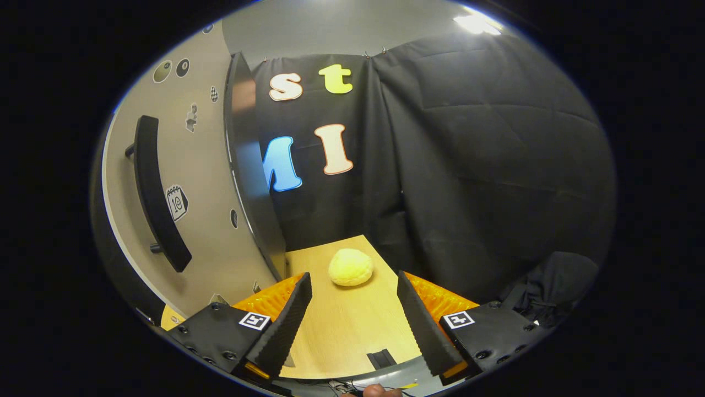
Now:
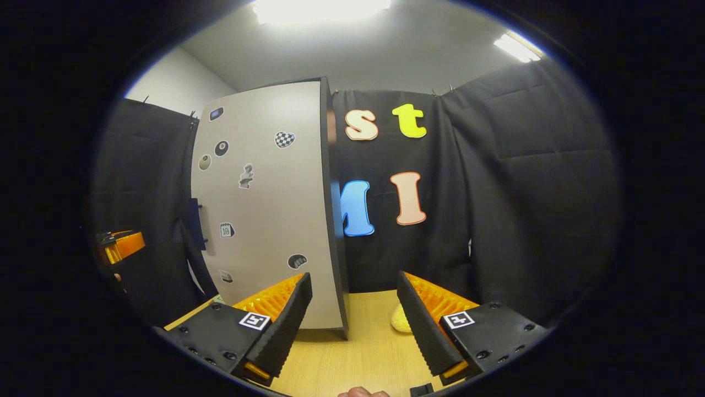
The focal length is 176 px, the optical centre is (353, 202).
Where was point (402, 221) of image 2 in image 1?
[330, 171]
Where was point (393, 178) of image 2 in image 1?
[317, 131]
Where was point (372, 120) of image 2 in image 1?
[297, 81]
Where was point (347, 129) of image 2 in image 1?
[271, 91]
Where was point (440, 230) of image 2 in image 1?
[370, 177]
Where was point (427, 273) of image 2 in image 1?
[364, 223]
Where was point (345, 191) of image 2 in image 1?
[269, 148]
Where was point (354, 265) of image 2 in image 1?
[286, 220]
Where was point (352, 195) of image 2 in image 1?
[277, 151]
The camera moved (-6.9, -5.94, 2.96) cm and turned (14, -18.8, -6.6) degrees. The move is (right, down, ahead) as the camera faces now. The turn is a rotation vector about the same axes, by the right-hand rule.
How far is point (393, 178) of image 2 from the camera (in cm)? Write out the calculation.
In image 1: (317, 131)
Lens distortion: too large to triangulate
Estimated depth ≈ 90.5 cm
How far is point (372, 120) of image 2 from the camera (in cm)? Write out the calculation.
In image 1: (297, 81)
Lens distortion: too large to triangulate
Estimated depth ≈ 92.8 cm
